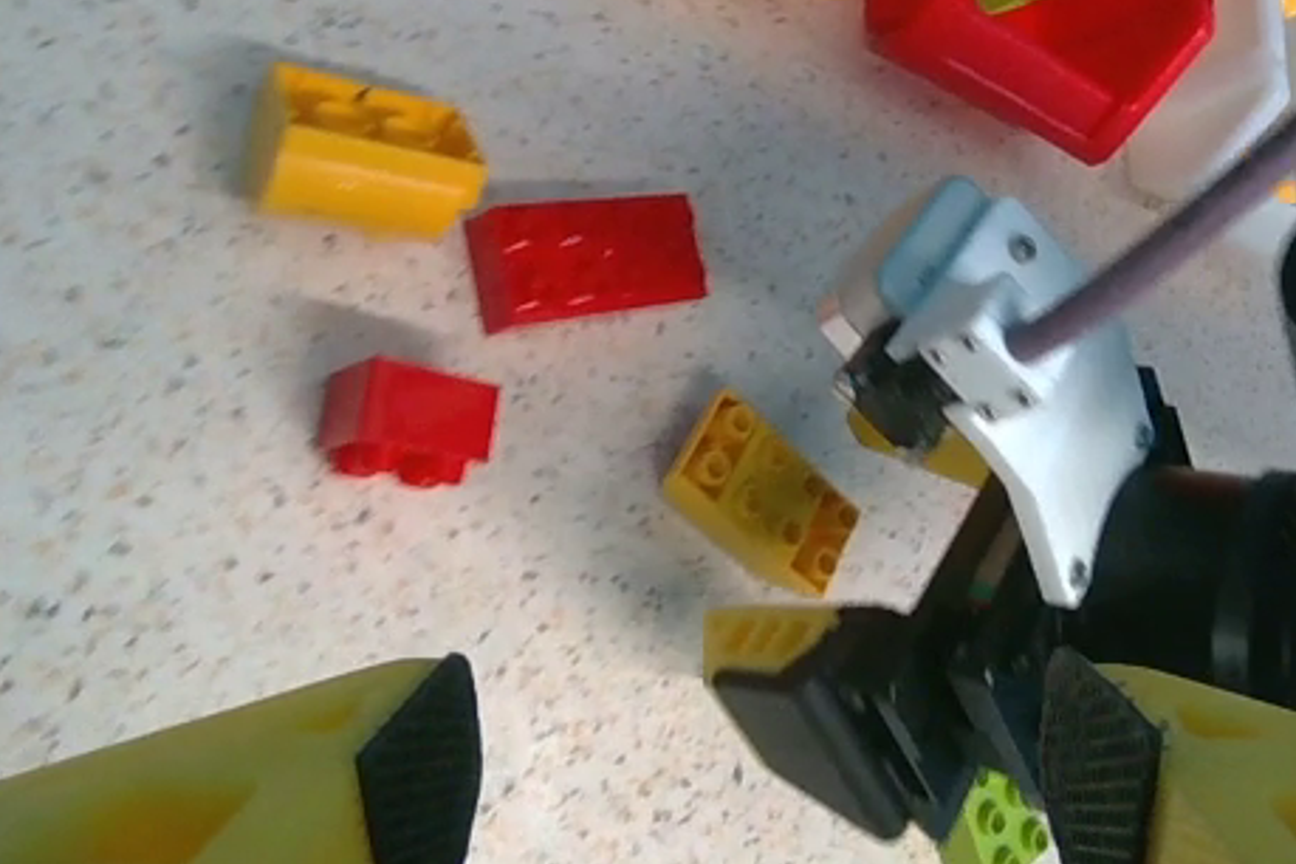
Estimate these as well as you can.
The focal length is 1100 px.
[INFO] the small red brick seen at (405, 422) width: 4.0 centimetres
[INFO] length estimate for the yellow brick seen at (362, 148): 5.6 centimetres
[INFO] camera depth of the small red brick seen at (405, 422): 24.6 centimetres
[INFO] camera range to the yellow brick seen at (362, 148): 24.5 centimetres
